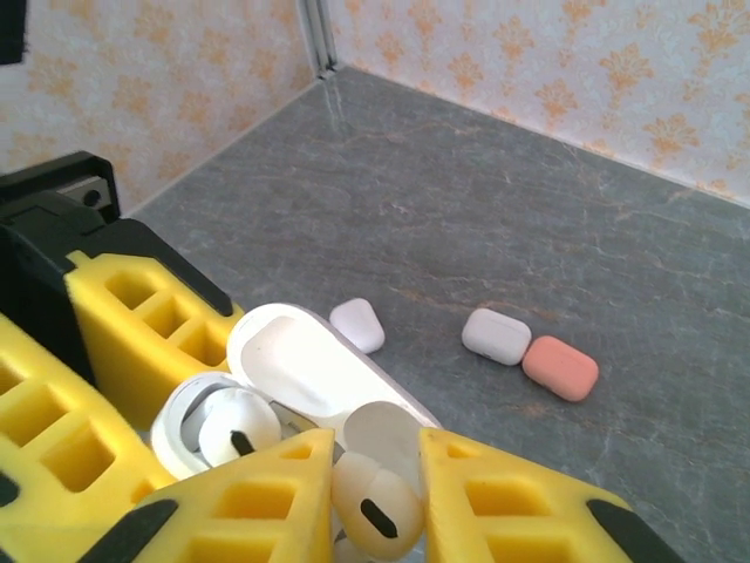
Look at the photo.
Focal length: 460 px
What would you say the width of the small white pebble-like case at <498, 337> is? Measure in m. 0.059
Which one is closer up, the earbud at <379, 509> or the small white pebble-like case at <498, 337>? earbud
